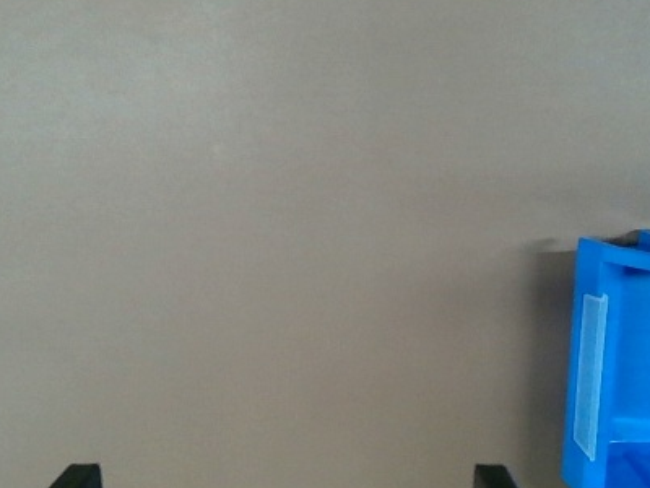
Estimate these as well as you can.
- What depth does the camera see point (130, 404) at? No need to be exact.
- The depth is 66 cm.
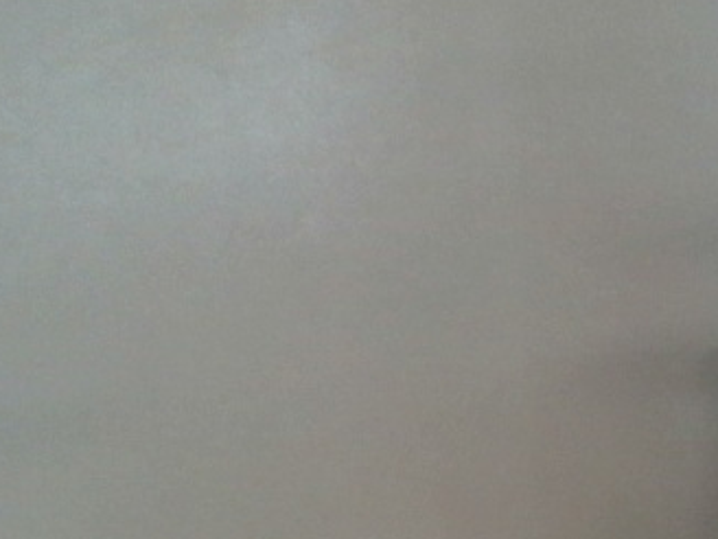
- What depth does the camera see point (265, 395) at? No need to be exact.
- The depth is 63 cm.
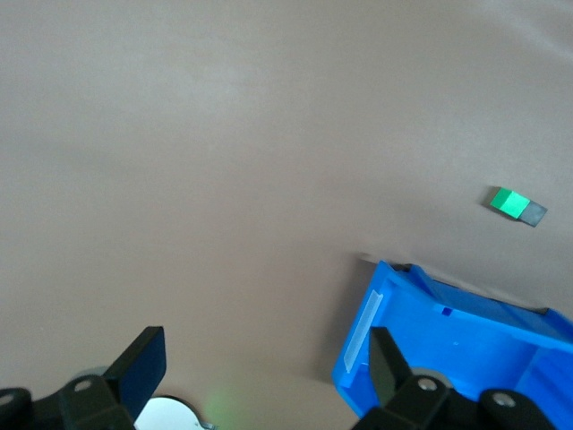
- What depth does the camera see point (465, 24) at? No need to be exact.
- The depth is 53 cm.
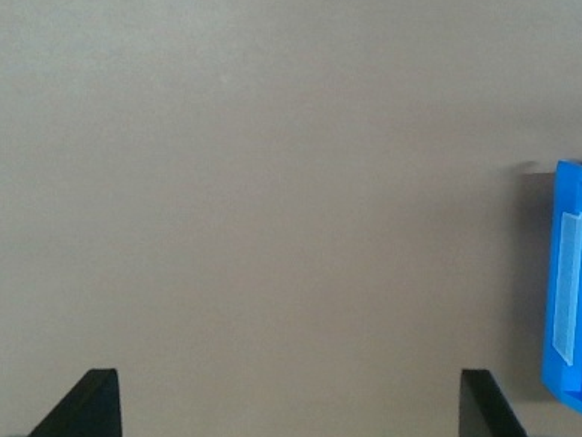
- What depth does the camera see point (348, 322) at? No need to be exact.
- The depth is 66 cm.
